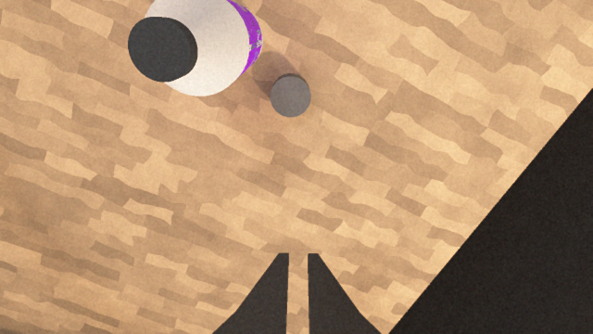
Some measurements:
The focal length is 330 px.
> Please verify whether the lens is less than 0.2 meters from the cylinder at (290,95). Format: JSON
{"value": false}
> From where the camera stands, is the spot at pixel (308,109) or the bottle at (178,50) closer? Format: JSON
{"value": "bottle at (178,50)"}
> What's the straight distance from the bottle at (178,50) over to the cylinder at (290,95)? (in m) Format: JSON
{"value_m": 0.195}
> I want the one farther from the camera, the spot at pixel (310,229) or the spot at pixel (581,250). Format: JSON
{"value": "spot at pixel (581,250)"}
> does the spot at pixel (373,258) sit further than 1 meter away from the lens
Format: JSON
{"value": false}
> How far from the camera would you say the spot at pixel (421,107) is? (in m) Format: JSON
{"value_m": 0.379}
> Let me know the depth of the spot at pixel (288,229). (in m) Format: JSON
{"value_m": 0.441}
